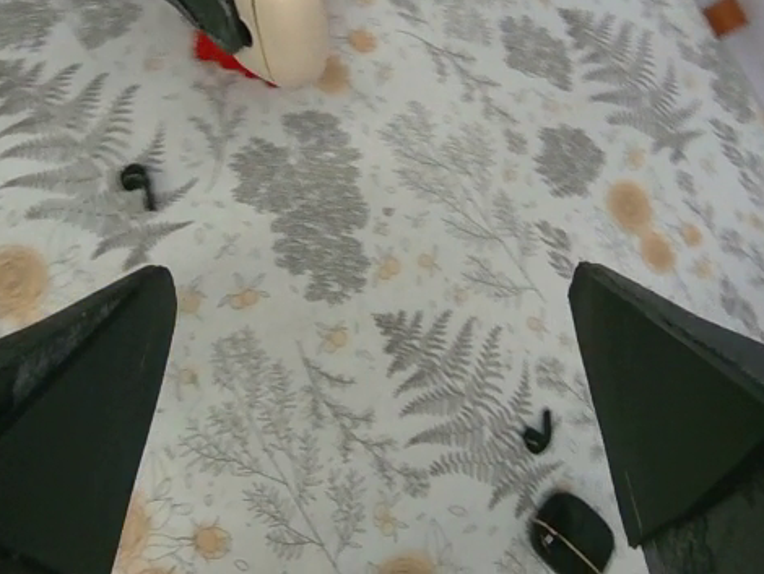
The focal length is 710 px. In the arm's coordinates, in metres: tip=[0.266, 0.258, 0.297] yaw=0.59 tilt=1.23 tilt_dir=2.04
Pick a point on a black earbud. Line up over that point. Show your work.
Black earbud: pixel (533, 436)
Where the gripper would land: (227, 380)
Error right in the image ≈ 0.198 m
Error up in the image ≈ -0.033 m
Image right, in the arm's axes = (cos(yaw), sin(yaw)) = (cos(0.59), sin(0.59)) = (0.831, 0.556)
Image up, in the arm's axes = (-sin(yaw), cos(yaw)) = (-0.556, 0.831)
Move = error right × image right + error up × image up = 0.198 × (0.831, 0.556) + (-0.033) × (-0.556, 0.831) = (0.183, 0.083) m
Target = tip + move = (0.266, 0.258) + (0.183, 0.083) = (0.449, 0.341) m
Distance to move = √(0.183² + 0.083²) = 0.201 m
Lined up before moving (within 0.02 m)? 0.201 ≥ 0.02, so no
